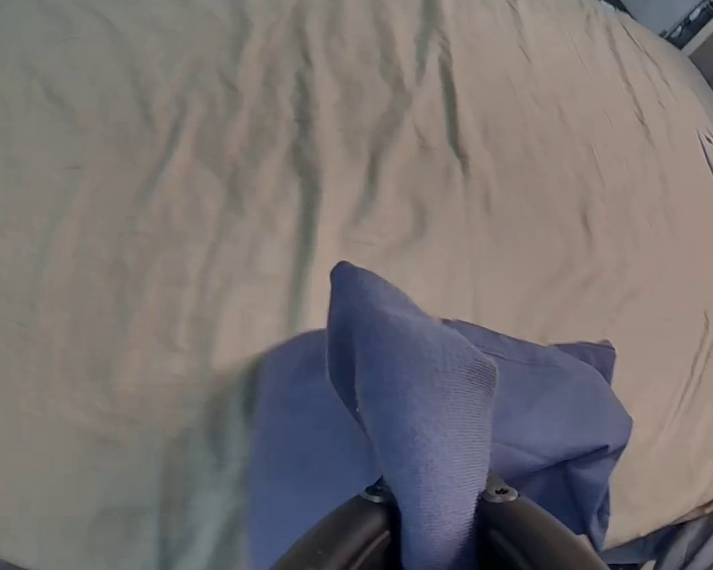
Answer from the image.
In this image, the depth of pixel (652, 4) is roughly 175.6 centimeters.
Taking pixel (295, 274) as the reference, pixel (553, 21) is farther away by 27.0 centimeters.
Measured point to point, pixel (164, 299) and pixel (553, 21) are 75.7 centimeters apart.
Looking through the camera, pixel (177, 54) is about 34.0 centimeters away.
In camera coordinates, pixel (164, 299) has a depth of 25.1 centimeters.
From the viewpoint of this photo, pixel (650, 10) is 177.0 centimeters away.
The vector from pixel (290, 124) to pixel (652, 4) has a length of 329.0 centimeters.
